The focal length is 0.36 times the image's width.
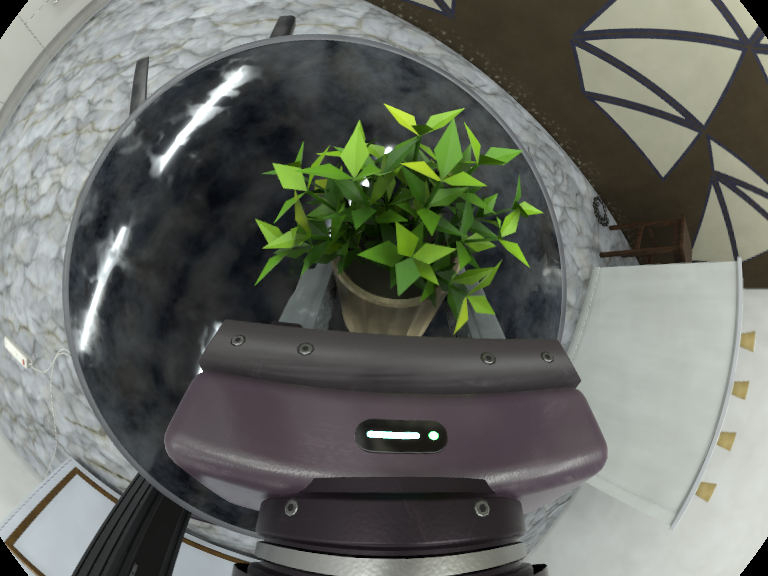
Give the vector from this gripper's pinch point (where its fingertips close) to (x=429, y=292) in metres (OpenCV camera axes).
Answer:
(0.012, 0.016, -0.067)

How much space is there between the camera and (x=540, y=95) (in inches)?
43.34

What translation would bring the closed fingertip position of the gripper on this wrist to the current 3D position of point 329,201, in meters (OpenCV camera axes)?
(-0.024, -0.017, -0.068)

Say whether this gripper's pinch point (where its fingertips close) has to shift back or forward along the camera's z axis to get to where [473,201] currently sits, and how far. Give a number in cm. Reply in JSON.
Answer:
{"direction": "back", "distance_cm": 7.4}

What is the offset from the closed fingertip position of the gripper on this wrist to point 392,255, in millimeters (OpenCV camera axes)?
(-1, 3, -73)

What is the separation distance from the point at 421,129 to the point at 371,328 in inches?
3.78

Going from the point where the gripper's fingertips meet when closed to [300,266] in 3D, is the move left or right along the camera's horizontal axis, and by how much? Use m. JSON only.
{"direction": "left", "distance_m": 0.070}

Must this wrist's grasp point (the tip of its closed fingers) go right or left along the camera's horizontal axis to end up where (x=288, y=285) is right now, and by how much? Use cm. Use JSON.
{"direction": "left", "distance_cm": 7.9}

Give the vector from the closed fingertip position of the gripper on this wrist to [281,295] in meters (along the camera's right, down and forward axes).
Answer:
(-0.085, 0.020, 0.043)

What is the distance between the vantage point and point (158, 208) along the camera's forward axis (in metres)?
0.172

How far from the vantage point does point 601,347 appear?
1.135m

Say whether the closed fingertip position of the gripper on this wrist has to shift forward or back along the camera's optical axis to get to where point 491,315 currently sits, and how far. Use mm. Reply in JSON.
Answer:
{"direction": "back", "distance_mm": 54}

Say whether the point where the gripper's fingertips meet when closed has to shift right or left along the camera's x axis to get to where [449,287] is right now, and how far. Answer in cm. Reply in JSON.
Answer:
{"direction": "right", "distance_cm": 1.8}

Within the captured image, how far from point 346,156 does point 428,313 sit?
80 mm

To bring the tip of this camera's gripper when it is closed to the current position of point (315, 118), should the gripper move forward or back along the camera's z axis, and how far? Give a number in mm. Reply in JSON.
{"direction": "forward", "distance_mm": 48}

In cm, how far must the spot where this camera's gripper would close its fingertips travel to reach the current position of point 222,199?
15.0

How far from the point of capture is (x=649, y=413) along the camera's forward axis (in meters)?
0.713

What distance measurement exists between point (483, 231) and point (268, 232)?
8.5 centimetres

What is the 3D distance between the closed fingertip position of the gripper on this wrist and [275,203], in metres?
0.114

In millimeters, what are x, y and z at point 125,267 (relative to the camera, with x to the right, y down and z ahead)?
(-222, -18, 162)
